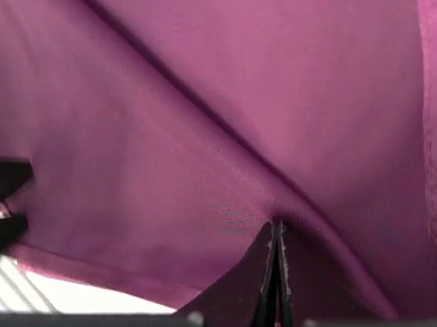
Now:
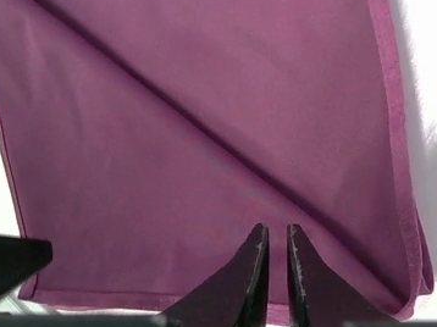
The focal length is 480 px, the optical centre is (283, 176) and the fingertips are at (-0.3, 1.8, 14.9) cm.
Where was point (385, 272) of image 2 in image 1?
[406, 284]
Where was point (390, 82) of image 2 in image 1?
[429, 30]
